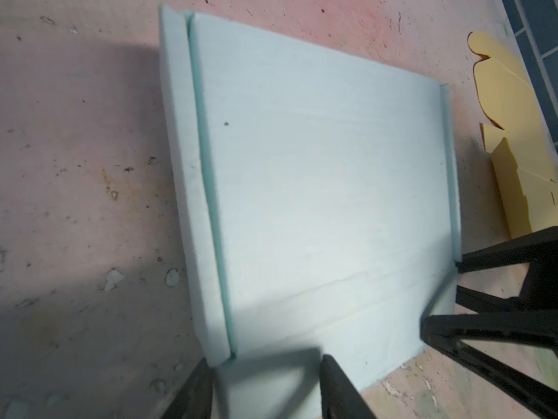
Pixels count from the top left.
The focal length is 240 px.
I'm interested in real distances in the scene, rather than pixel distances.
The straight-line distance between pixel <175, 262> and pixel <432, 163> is 15.2 cm.
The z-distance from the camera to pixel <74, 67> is 10.8 cm.
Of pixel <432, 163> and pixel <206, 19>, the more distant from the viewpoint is pixel <432, 163>.
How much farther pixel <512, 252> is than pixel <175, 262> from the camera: 4.0 cm.
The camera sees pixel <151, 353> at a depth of 9.4 cm.
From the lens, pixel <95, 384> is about 8.3 cm away.
